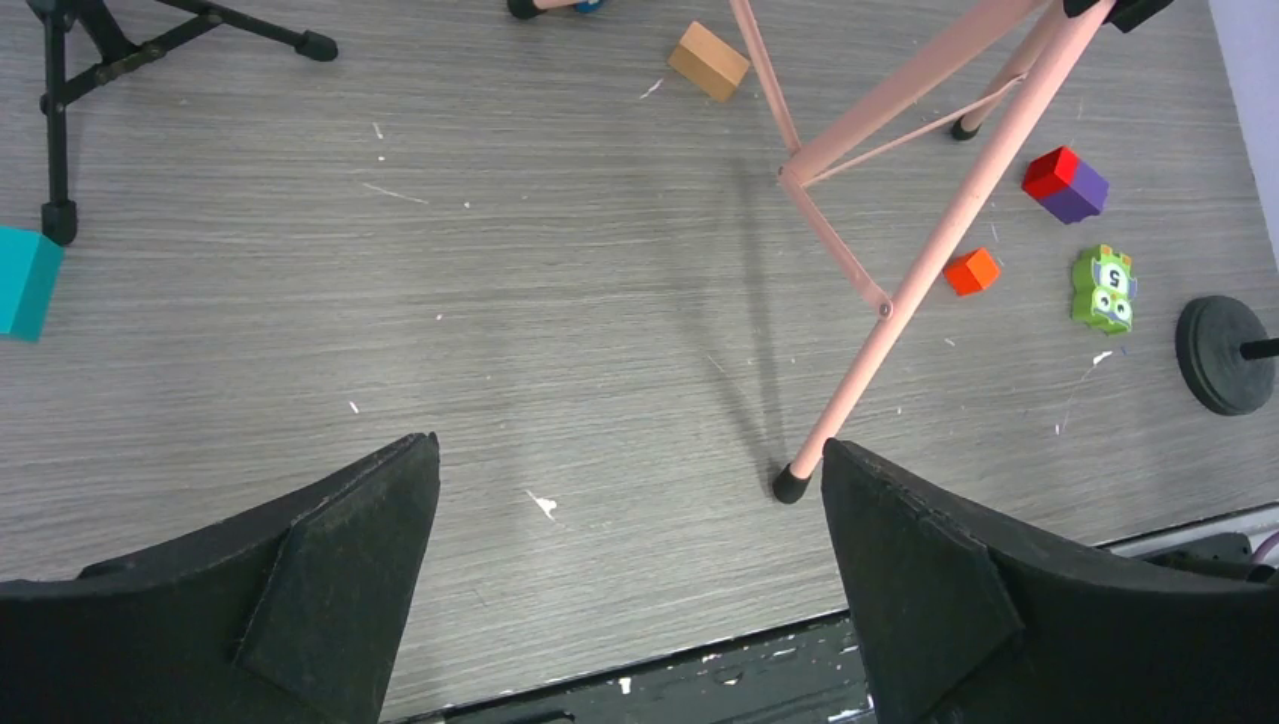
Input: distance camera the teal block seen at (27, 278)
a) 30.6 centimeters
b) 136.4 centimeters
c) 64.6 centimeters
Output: a) 30.6 centimeters
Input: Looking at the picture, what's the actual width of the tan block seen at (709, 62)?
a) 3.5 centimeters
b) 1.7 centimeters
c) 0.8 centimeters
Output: a) 3.5 centimeters
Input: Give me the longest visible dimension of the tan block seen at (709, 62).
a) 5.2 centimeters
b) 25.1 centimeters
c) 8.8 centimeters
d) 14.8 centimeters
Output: a) 5.2 centimeters
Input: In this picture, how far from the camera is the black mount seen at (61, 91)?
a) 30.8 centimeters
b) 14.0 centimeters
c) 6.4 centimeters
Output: a) 30.8 centimeters
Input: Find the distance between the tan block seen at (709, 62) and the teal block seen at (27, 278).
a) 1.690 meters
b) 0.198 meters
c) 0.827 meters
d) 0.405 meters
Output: d) 0.405 meters
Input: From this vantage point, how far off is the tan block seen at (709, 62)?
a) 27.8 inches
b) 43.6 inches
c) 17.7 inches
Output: c) 17.7 inches
